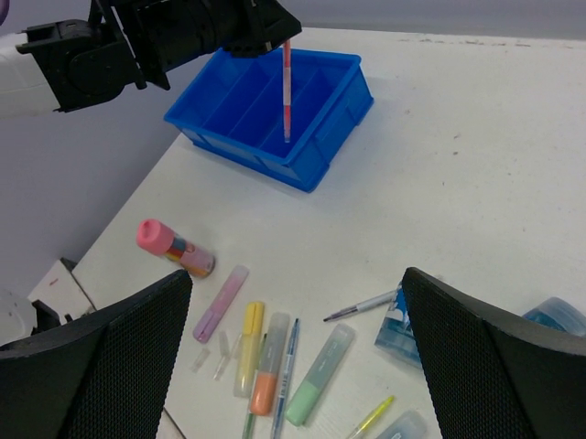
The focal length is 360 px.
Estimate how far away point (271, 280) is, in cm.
50.0
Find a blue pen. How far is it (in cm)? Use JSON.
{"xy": [277, 422], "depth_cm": 40.4}
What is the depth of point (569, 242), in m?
0.359
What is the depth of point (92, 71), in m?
0.304
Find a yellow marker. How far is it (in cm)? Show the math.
Position in the image: (255, 308)
Endpoints: (242, 397), (256, 302)
Size in pixels = √((256 - 242)² + (397 - 302)²) = 96 px
Real size ≈ 11.5 cm
Depth = focal length × real size / size in pixels = 360 × 11.5 / 96 = 43.1 cm
